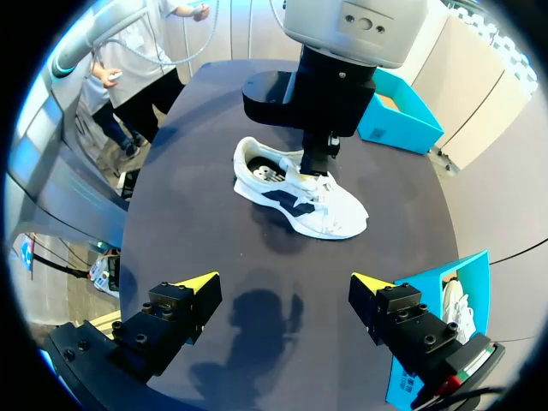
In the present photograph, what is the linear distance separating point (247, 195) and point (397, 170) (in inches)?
17.28

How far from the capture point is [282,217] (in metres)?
0.369

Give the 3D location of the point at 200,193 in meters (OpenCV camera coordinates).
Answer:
(-0.189, -0.039, 0.370)

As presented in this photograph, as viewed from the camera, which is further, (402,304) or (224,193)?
(224,193)

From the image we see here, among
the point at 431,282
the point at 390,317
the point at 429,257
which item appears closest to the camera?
the point at 390,317

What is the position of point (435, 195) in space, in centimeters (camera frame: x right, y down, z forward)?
(50.6, -5.1, 45.4)

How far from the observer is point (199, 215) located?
35.1 cm

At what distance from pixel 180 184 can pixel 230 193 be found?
133 mm

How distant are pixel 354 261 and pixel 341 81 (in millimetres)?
334

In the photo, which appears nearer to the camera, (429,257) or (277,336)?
(277,336)

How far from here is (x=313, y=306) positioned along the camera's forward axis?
30.9cm

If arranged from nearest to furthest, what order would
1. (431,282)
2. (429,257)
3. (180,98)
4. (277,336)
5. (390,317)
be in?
1. (390,317)
2. (277,336)
3. (431,282)
4. (429,257)
5. (180,98)

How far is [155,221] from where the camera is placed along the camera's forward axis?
0.332m

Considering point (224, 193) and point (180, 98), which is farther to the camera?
point (180, 98)

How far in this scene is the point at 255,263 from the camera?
329 mm

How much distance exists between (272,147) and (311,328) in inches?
16.49

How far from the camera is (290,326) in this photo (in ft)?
0.950

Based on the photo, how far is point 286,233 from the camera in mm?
358

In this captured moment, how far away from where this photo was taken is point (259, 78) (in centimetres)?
14.6

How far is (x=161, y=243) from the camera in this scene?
1.041ft

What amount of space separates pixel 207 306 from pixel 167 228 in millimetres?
323

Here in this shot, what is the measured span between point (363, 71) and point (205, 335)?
1.436 feet

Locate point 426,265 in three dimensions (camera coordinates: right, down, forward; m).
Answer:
(0.381, 0.147, 0.361)
